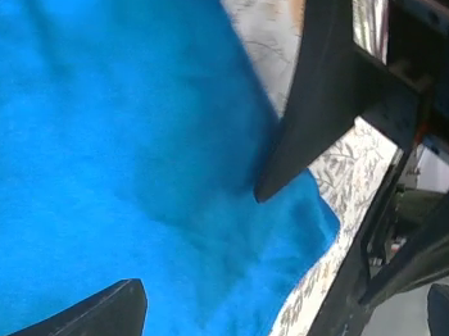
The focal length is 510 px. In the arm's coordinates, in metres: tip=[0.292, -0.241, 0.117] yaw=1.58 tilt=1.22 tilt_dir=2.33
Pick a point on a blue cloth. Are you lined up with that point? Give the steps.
Blue cloth: at (77, 144)
Going straight down, the gripper lands at: (71, 258)
Gap right in the picture ~ 0.004 m
Gap up in the picture ~ 0.043 m
Picture right, in the arm's axes = (cos(yaw), sin(yaw)) = (cos(1.58), sin(1.58)) = (-0.009, 1.000)
Picture up, in the arm's axes = (-sin(yaw), cos(yaw)) = (-1.000, -0.009)
Move = gap right * picture right + gap up * picture up = 0.004 * (-0.009, 1.000) + 0.043 * (-1.000, -0.009) = (-0.043, 0.004) m
Target = tip + move = (0.292, -0.241) + (-0.043, 0.004) = (0.249, -0.237) m
Length of the move = sqrt((-0.043)**2 + 0.004**2) = 0.043 m
Lined up (within 0.02 m)? 0.043 >= 0.02, so no
